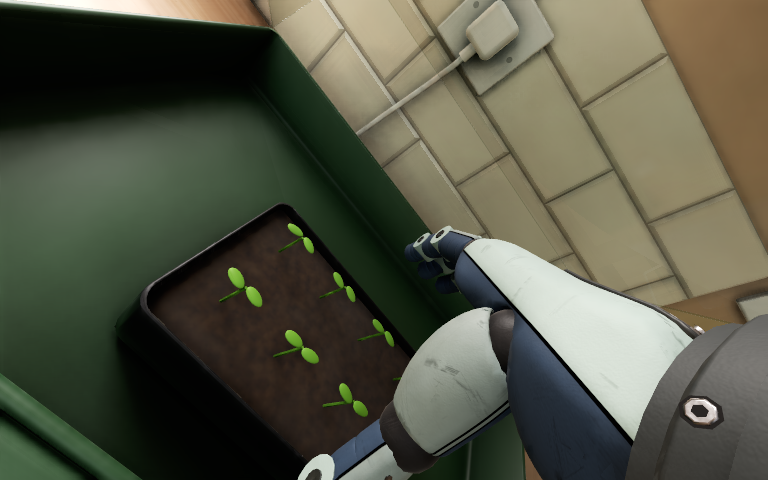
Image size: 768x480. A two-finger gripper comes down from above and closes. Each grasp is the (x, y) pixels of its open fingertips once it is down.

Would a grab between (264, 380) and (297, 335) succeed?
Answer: Yes

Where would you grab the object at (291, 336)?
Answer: [[254, 334], [308, 374]]

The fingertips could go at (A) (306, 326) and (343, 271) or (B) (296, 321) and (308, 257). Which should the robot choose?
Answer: A

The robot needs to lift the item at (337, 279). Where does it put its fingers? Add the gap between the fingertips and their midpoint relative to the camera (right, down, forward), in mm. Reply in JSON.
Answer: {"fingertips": [[323, 329], [328, 266]], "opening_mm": 46, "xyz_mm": [-38, 36, 205]}

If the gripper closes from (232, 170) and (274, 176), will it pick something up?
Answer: No

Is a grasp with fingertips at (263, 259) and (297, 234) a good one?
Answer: Yes

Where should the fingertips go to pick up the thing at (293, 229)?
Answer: [[263, 251], [302, 247]]

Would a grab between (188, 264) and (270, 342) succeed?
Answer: No

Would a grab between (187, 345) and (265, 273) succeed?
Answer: Yes

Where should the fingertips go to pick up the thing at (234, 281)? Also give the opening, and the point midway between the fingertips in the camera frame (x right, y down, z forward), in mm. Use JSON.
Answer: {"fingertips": [[206, 320], [248, 284]], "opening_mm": 29, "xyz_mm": [-77, 30, 157]}

